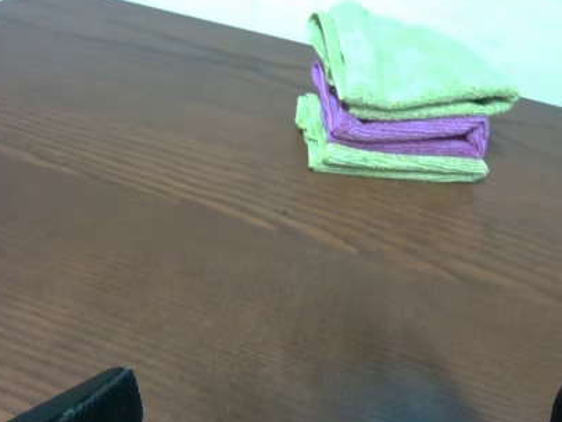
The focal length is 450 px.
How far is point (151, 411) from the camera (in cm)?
22.3
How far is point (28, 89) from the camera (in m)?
0.418
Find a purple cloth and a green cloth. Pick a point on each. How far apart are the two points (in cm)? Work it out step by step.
Purple cloth: at (453, 136), depth ≈ 37.8 cm
Green cloth: at (405, 75), depth ≈ 35.1 cm
Gap across the image ≈ 6.0 cm
Depth gap = 37.8 - 35.1 = 2.7 cm
Straight-line distance = √(gap across the image² + depth gap²) = √(6.0² + 2.7²) = 6.6 cm
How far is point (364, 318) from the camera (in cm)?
28.4
